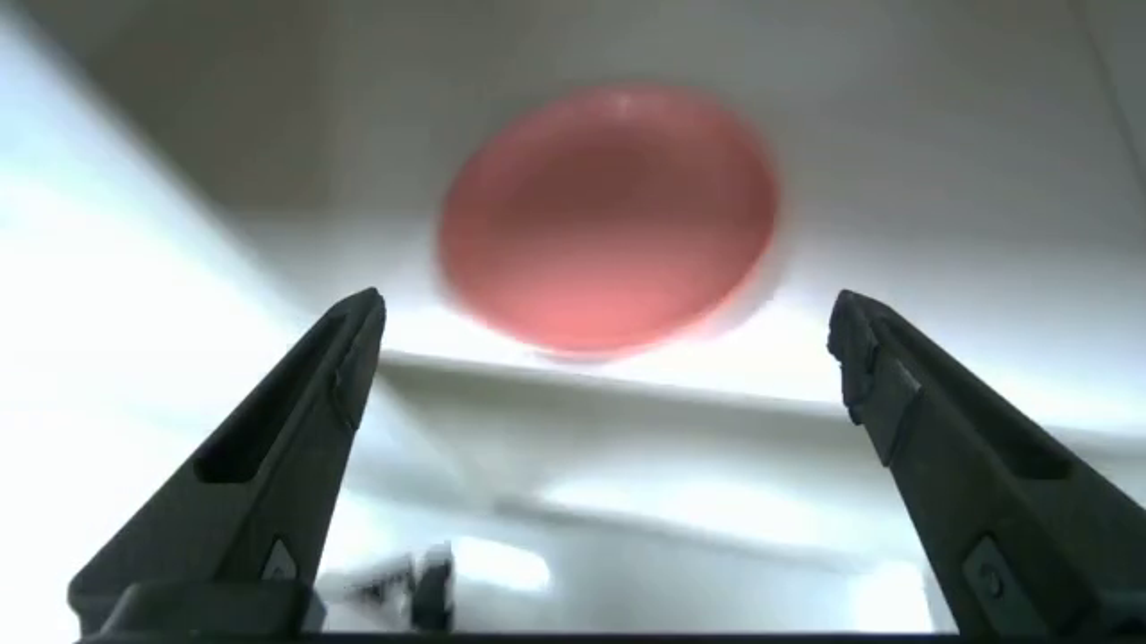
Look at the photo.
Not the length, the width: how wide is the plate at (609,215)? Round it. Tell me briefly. 16 centimeters
